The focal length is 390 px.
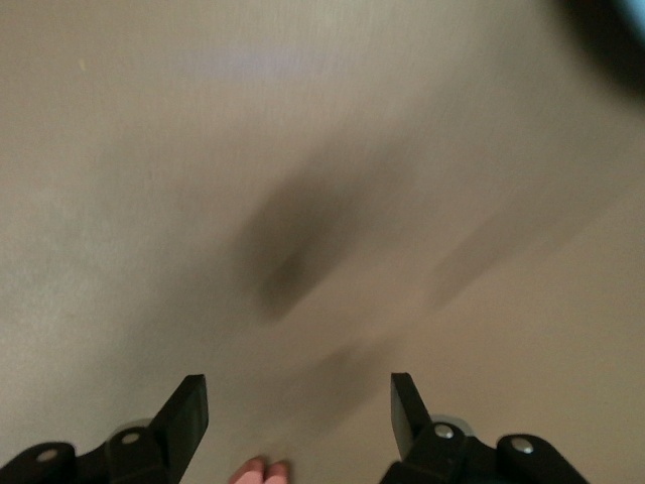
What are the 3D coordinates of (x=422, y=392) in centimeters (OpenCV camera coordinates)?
(5.4, 8.3, 21.5)

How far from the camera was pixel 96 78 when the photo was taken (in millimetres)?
150

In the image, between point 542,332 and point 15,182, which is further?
point 542,332

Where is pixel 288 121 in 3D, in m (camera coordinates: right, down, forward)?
(-0.015, -0.051, 0.162)

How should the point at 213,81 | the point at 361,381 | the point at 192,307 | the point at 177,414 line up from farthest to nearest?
the point at 361,381
the point at 192,307
the point at 213,81
the point at 177,414

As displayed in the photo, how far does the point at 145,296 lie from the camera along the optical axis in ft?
0.594

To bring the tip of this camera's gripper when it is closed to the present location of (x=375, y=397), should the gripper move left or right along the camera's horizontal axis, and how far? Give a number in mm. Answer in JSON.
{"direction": "right", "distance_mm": 39}

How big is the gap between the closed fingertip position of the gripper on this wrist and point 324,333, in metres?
0.038

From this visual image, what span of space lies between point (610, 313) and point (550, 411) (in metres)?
0.069

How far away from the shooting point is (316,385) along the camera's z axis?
0.207m

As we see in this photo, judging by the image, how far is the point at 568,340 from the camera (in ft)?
0.701

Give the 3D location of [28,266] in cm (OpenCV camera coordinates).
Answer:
(-13.1, 1.0, 17.1)

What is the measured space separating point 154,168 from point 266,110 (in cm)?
5.3

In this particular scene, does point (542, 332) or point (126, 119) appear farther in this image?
point (542, 332)

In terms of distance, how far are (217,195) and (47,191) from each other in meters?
0.070

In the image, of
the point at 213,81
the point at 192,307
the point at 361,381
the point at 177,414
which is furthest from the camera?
the point at 361,381

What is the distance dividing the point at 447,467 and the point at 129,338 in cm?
15.6

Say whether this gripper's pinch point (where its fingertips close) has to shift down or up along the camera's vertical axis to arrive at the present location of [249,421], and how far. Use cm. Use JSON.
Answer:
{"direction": "down", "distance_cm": 3.7}

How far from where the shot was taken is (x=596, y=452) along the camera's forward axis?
0.803 feet

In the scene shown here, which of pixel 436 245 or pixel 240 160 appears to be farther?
pixel 436 245

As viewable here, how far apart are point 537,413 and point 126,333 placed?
0.765 feet

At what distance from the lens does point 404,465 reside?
8.9 cm

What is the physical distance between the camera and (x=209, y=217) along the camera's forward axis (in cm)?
17.2

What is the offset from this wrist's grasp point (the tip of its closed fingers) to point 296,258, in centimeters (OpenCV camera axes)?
(-0.2, -5.3, 1.8)

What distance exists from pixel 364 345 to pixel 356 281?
3.7 cm

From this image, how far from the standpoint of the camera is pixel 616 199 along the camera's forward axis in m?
0.188

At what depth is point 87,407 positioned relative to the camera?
0.650ft
